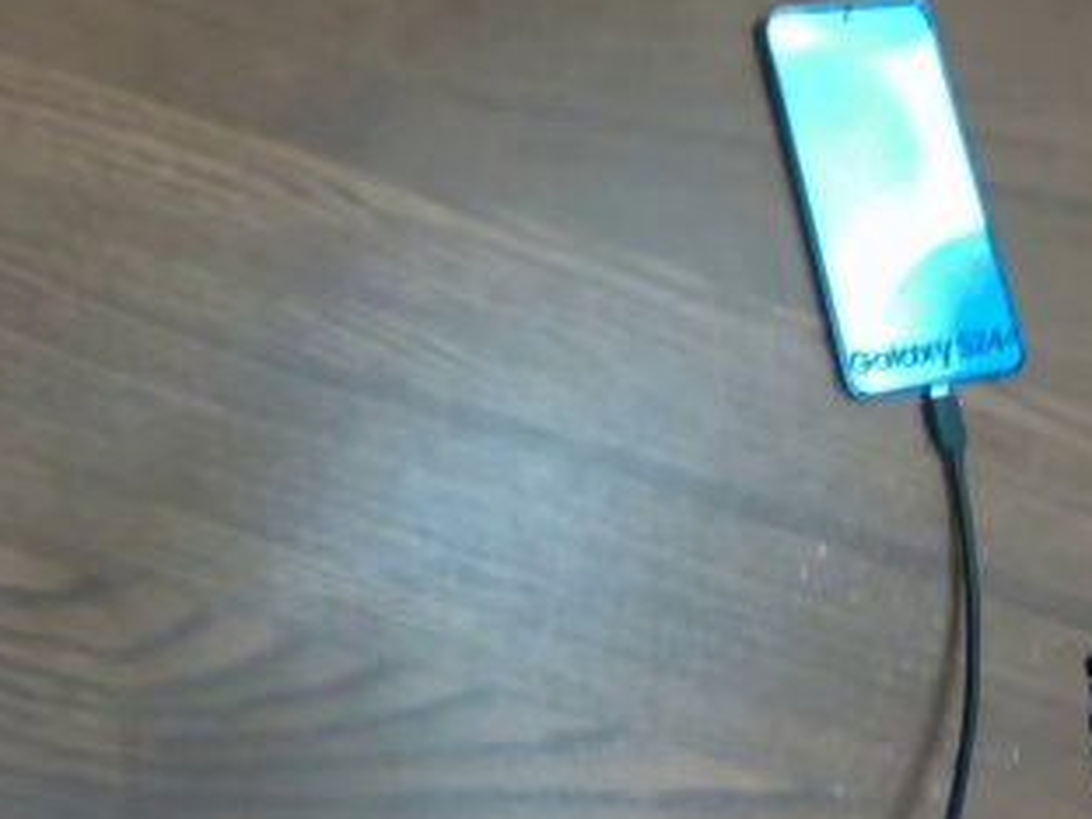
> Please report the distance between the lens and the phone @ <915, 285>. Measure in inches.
About 17.2 in
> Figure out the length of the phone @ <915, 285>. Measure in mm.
About 156 mm
